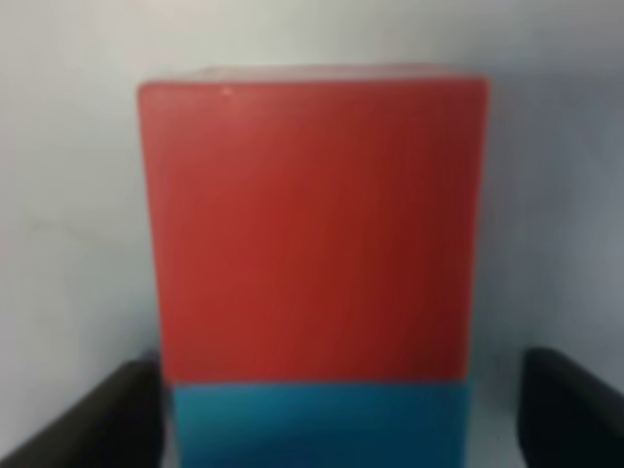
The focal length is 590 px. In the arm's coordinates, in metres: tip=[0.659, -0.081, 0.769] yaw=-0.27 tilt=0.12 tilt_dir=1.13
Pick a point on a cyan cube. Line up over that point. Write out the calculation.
Cyan cube: pixel (317, 424)
Spot straight below the gripper: (326, 382)
Gap right in the image: about -0.003 m
Gap up in the image: about 0.007 m, after correcting for the viewing angle (in raw pixels, the point is below the landing spot)
Image right, in the arm's axes = (cos(yaw), sin(yaw)) = (cos(-0.27), sin(-0.27)) = (0.964, -0.267)
Image up, in the arm's axes = (-sin(yaw), cos(yaw)) = (0.267, 0.964)
Move = gap right * image right + gap up * image up = -0.003 * (0.964, -0.267) + 0.007 * (0.267, 0.964) = (-0.001, 0.008) m
Goal = tip + move = (0.659, -0.081) + (-0.001, 0.008) = (0.658, -0.073) m
Distance to move = sqrt((-0.001)^2 + 0.008^2) = 0.008 m
Lined up to begin with (within 0.02 m)? 0.008 < 0.02, so yes
